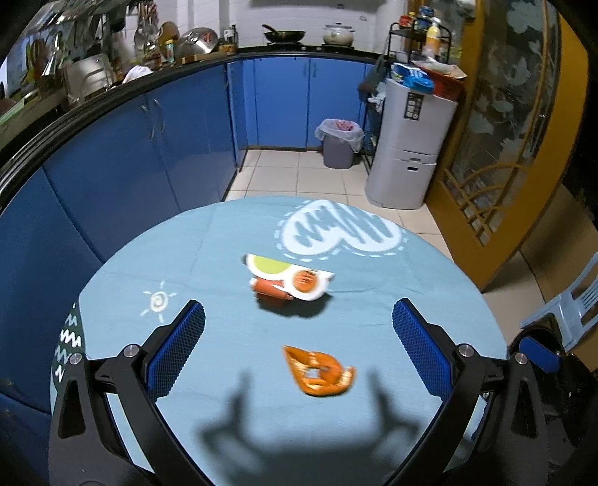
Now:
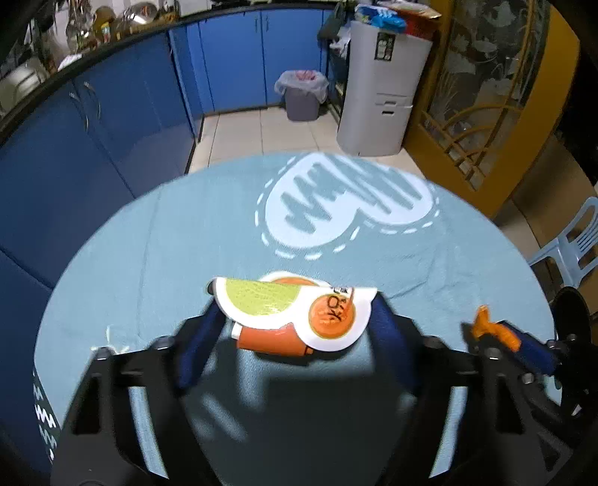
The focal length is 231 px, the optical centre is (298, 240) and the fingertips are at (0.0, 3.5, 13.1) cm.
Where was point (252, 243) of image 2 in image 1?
[270, 247]
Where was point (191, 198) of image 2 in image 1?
[236, 215]
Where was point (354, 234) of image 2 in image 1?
[335, 252]
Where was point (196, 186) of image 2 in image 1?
[239, 208]
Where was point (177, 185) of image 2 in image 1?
[226, 205]
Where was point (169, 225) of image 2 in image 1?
[219, 227]
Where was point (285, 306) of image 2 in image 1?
[281, 271]
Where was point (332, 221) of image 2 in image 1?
[323, 242]
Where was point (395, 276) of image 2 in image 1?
[356, 280]
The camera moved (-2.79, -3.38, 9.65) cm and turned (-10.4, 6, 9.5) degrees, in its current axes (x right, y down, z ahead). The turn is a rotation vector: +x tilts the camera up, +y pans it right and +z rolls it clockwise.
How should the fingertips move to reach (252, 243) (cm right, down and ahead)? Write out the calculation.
Same point in image 1: (270, 247)
Lens distortion: small
With the camera's turn undone = (270, 247) rotated by (10.4, -6, -9.5) degrees = (243, 211)
Parallax in y = 211 - 243 = -32 px
Pixels from centre = 211 - 240 = -29 px
Depth = (focal length × move down - pixels from centre × move ahead) / parallax = (231 × (-3.38) - (-29) × 9.65) / (-32) = (-780.78 - (-279.85)) / (-32) = -500.93 / (-32) = 15.7 cm
Right of the camera = (x - centre x) × depth / focal length = (252 - 298) × 15.7 / 231 = -3.1 cm
Down from the camera = (y - centre y) × depth / focal length = (243 - 240) × 15.7 / 231 = 0.2 cm
From the fingertips = (right, down, depth) - fingertips = (-3.1, 0.2, 15.7) - (0.0, 3.5, 13.1) = (-3.1, -3.3, 2.6) cm
Between the fingers? no
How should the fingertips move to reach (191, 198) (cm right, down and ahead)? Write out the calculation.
Same point in image 1: (236, 215)
Lens distortion: too large to triangulate
Depth by eye ≈ 17.7 cm
Right of the camera ≈ -9.0 cm
Down from the camera ≈ -3.5 cm
From the fingertips = (right, down, depth) - fingertips = (-9.0, -3.5, 17.7) - (0.0, 3.5, 13.1) = (-9.0, -7.0, 4.6) cm
Between the fingers? no
